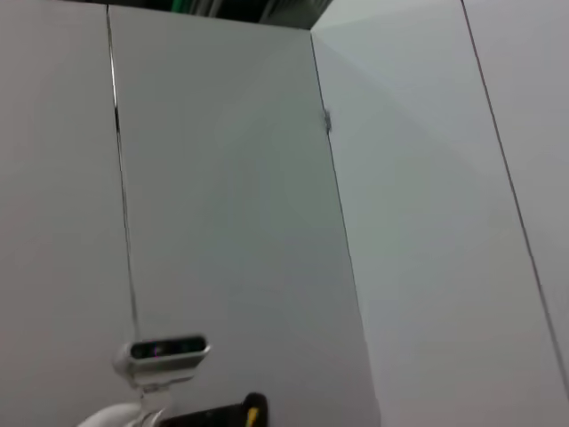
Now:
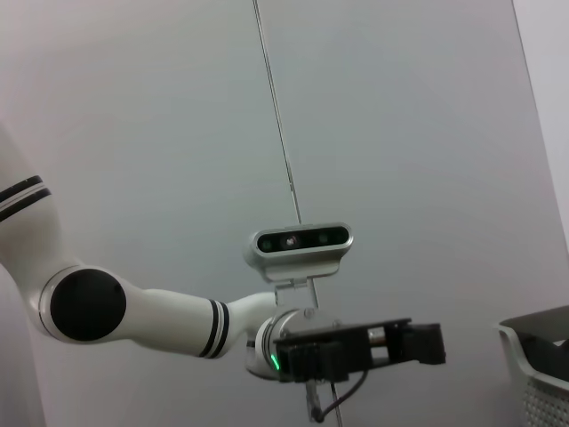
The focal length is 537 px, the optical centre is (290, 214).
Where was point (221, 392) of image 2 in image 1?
out of view
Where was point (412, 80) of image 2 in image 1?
[259, 267]
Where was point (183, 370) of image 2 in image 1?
out of view
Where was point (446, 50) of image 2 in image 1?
[289, 244]
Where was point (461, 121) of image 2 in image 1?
[298, 307]
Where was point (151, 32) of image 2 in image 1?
[16, 201]
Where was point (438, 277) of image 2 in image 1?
out of view
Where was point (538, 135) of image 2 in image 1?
[359, 323]
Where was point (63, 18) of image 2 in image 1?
out of view
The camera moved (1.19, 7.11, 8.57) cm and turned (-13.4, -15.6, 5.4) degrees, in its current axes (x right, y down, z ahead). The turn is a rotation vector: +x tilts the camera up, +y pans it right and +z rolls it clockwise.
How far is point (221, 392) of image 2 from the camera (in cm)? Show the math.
Same point in image 1: out of view, so can't triangulate
Depth by eye ~ 74.6 cm
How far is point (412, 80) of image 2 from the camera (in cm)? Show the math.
Same point in image 1: (259, 267)
Lens distortion: small
Corrected for the turn = (259, 267) rotated by (13.4, 15.6, -5.4) degrees = (407, 136)
Parallax in y = 136 - 80 = 56 px
Pixels from centre = 136 - 214 = -78 px
Depth = (focal length * move down - pixels from centre * move ahead) / parallax = (537 * 7.11 - (-78) * 8.57) / 56 = (3818.07 - (-668.46)) / 56 = 4486.53 / 56 = 80.1 cm
